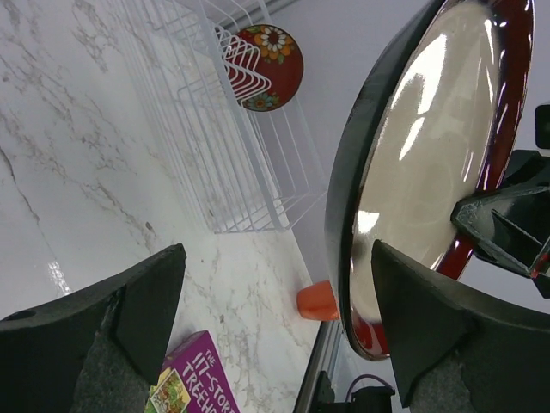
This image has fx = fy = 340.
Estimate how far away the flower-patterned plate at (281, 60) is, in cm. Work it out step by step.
Real size ≈ 15.8 cm
Edge pixels: (268, 24), (274, 110)
Apparent size = √((274 − 268)² + (110 − 24)²) = 86 px
Distance from the camera = focal length × real size / apparent size = 340 × 15.8 / 86 = 62.5 cm
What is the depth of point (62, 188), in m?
0.299
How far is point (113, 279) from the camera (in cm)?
10.2
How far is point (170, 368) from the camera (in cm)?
32.3
